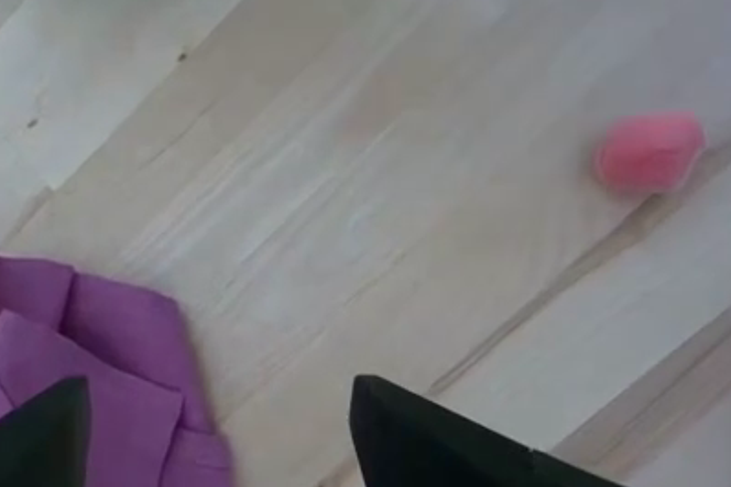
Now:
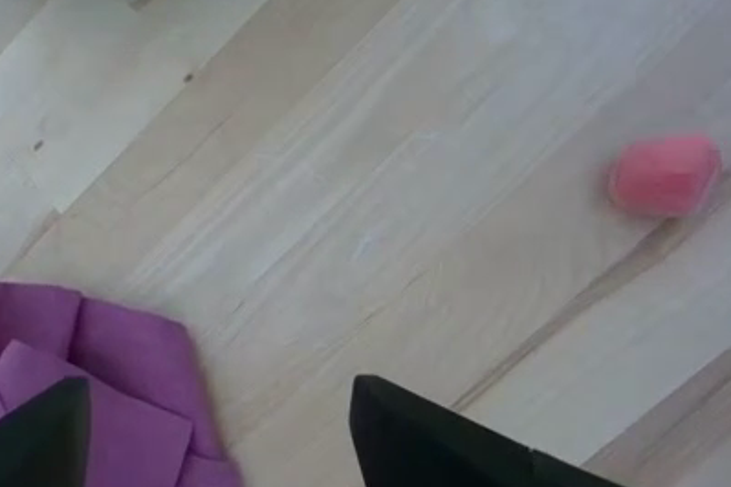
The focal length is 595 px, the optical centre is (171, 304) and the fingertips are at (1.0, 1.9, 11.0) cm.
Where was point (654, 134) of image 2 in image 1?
[640, 113]
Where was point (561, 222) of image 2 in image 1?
[548, 199]
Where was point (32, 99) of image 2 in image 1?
[27, 76]
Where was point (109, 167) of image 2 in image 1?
[102, 145]
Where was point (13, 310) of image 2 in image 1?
[5, 283]
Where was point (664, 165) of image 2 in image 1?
[650, 141]
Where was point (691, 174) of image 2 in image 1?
[677, 150]
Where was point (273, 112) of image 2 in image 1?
[266, 91]
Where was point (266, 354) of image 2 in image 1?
[257, 329]
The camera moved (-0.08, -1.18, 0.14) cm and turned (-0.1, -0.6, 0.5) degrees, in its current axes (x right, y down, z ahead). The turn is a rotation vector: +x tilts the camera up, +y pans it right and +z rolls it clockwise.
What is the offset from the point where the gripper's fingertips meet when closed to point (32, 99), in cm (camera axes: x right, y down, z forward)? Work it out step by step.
Match in image 1: (27, 76)
Lens distortion: small
Without the rotation = (27, 76) rotated by (0.1, 0.6, -0.5) degrees = (32, 77)
Disparity in y = 77 - 99 = -22 px
Pixels from centre = 77 - 304 = -227 px
Depth = (focal length * move down - pixels from centre * move ahead) / disparity = (595 * (-1.18) - (-227) * 0.14) / (-22) = (-702.1 - (-31.78)) / (-22) = -670.32 / (-22) = 30.5 cm
Right of the camera = (x - centre x) * depth / focal length = (32 - 171) * 30.5 / 595 = -7.1 cm
Down from the camera = (y - centre y) * depth / focal length = (99 - 304) * 30.5 / 595 = -10.5 cm
Offset = (right, down, depth) - fingertips = (-7.1, -10.5, 30.5) - (1.0, 1.9, 11.0) = (-8.1, -12.4, 19.5) cm
Would closing now pinch that exact spot? no
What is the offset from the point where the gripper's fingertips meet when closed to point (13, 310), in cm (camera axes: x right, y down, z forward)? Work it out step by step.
Match in image 1: (5, 283)
Lens distortion: small
Without the rotation = (5, 283) rotated by (0.1, 0.6, -0.5) degrees = (12, 283)
Disparity in y = 283 - 310 = -27 px
Pixels from centre = 283 - 304 = -21 px
Depth = (focal length * move down - pixels from centre * move ahead) / disparity = (595 * (-1.18) - (-21) * 0.14) / (-27) = (-702.1 - (-2.94)) / (-27) = -699.16 / (-27) = 25.9 cm
Right of the camera = (x - centre x) * depth / focal length = (13 - 171) * 25.9 / 595 = -6.9 cm
Down from the camera = (y - centre y) * depth / focal length = (310 - 304) * 25.9 / 595 = 0.3 cm
Offset = (right, down, depth) - fingertips = (-6.9, 0.3, 25.9) - (1.0, 1.9, 11.0) = (-7.9, -1.6, 14.9) cm
Would closing now pinch that exact spot? no
